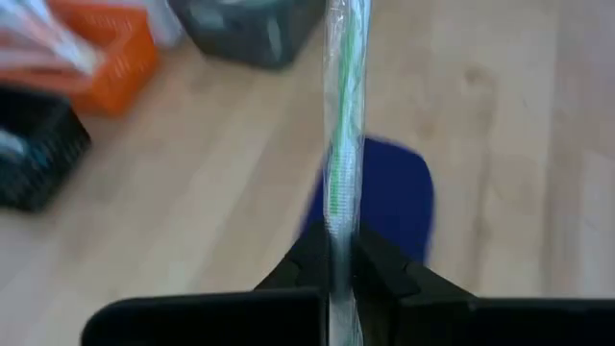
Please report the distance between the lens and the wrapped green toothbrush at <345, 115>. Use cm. Roughly 9.3 centimeters.
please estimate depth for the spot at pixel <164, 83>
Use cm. Roughly 33.8 centimeters.
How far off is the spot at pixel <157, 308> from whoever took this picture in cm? Roughly 3.5 centimeters from the viewpoint.
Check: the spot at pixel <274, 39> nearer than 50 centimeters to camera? Yes
